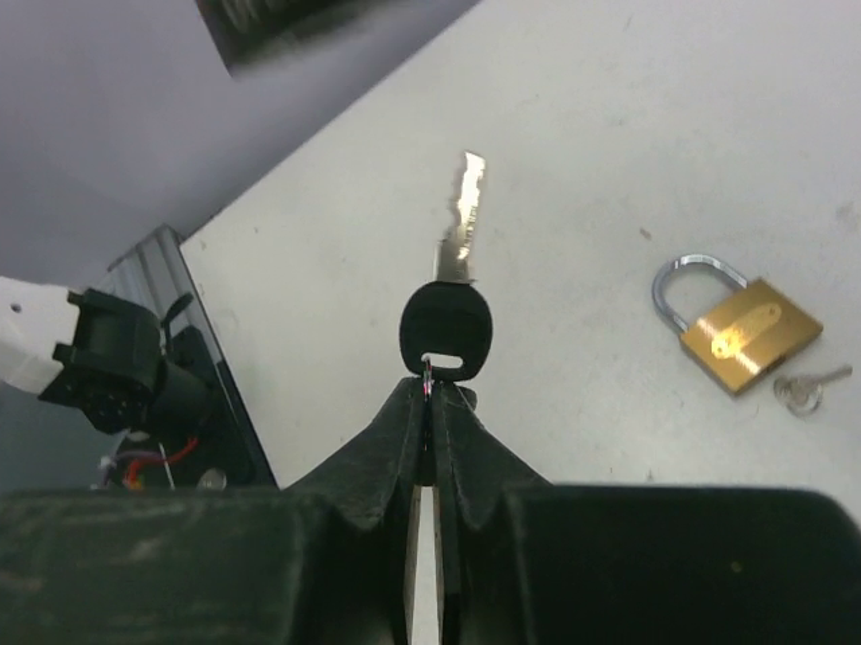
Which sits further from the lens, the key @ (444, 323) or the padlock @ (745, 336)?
padlock
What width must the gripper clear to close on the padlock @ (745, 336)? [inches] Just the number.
2.6
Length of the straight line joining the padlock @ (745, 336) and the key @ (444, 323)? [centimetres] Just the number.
27.6
